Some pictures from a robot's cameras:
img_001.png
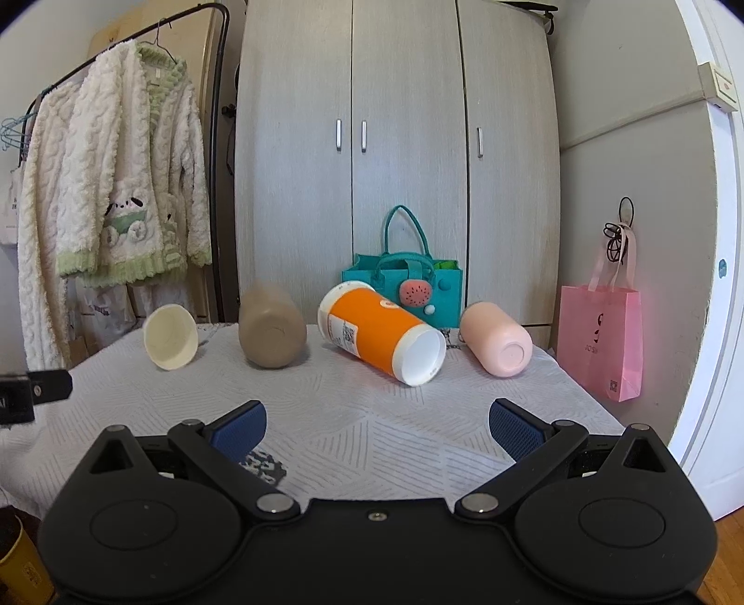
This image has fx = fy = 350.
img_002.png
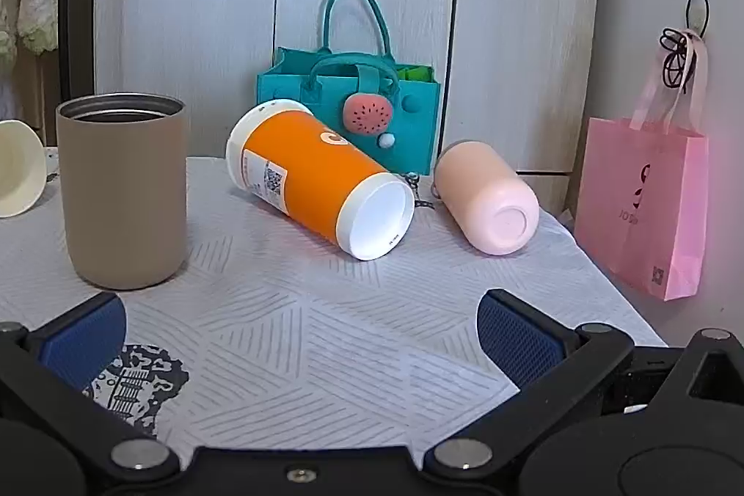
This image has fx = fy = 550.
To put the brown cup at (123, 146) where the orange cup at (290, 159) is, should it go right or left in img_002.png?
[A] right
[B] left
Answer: A
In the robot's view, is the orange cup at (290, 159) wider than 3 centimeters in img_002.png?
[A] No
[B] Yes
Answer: B
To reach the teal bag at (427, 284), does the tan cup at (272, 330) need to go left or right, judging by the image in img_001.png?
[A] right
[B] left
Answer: A
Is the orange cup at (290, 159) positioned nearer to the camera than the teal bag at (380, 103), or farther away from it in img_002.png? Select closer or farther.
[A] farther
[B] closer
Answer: B
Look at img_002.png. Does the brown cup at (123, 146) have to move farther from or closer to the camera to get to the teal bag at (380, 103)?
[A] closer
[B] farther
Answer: B
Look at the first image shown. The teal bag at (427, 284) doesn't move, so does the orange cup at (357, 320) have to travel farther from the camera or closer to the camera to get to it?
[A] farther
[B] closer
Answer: A
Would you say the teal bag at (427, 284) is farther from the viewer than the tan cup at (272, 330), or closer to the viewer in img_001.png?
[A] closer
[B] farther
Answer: B
